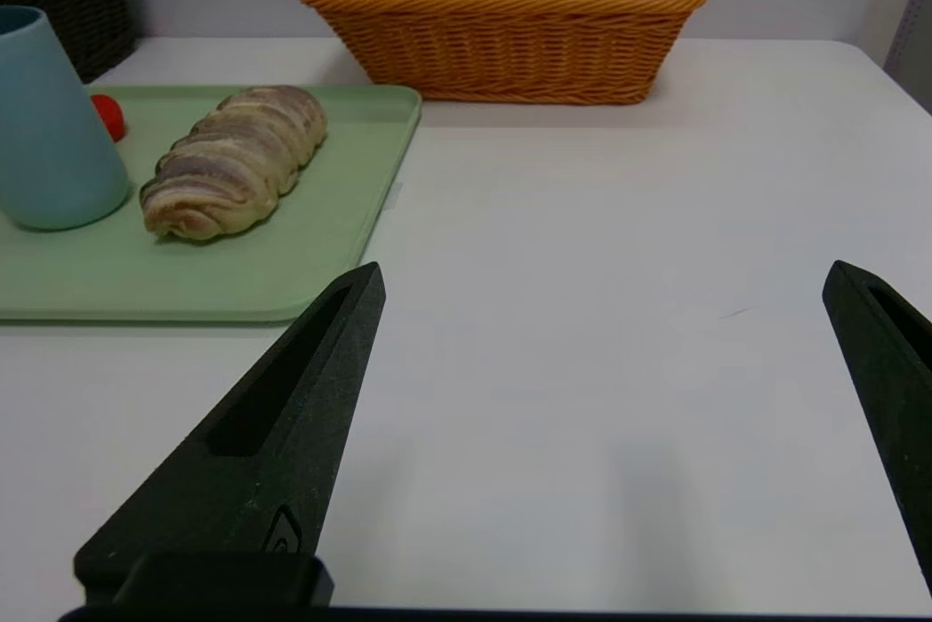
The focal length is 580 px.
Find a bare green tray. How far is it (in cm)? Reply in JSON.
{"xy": [99, 273], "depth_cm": 30.9}
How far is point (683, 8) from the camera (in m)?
0.39
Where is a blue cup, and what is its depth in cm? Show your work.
Pixel: (52, 169)
Edges: (53, 32), (53, 229)
Apparent size = 229 - 32 = 197 px
Real size: about 10.7 cm
Depth = focal length * real size / apparent size = 580 * 10.7 / 197 = 31.5 cm
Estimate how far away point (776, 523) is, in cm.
20.8
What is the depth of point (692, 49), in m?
0.56
